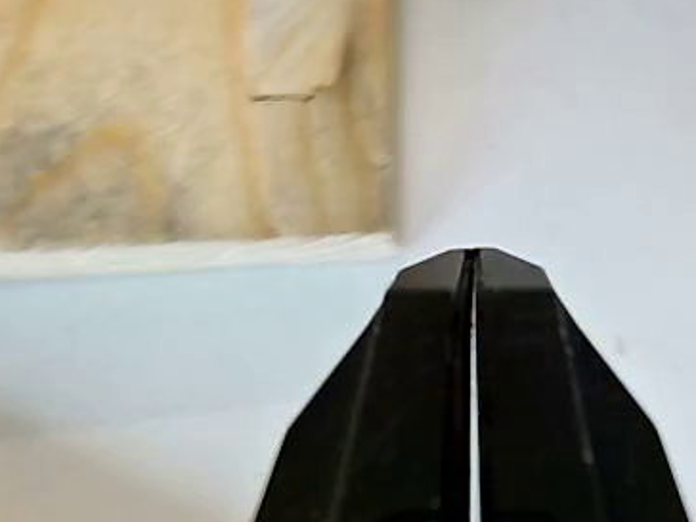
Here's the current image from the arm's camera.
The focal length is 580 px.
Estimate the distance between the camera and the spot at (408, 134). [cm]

about 16.0 cm

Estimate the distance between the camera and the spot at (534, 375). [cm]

about 6.2 cm

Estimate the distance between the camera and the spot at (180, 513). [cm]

about 15.1 cm

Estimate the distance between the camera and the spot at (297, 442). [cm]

about 6.6 cm

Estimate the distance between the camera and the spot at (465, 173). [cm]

about 15.2 cm

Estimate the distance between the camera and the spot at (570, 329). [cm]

about 6.6 cm

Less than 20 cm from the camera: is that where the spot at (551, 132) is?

yes

